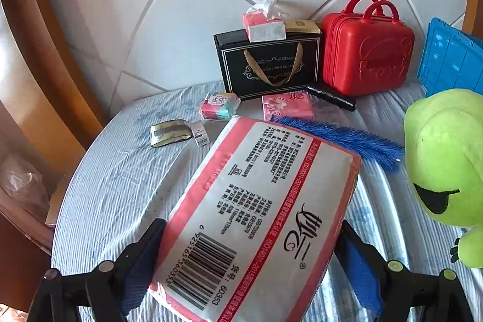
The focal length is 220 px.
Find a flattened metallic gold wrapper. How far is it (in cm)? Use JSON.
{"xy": [171, 133], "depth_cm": 49.9}
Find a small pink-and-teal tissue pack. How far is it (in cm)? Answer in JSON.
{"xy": [220, 106], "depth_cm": 53.9}
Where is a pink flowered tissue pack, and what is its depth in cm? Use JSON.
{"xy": [286, 104], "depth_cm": 50.3}
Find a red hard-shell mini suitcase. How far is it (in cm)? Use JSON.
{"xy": [368, 53], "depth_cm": 44.2}
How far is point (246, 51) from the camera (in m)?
0.486
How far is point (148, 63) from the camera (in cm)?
62.5
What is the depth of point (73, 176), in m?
0.523
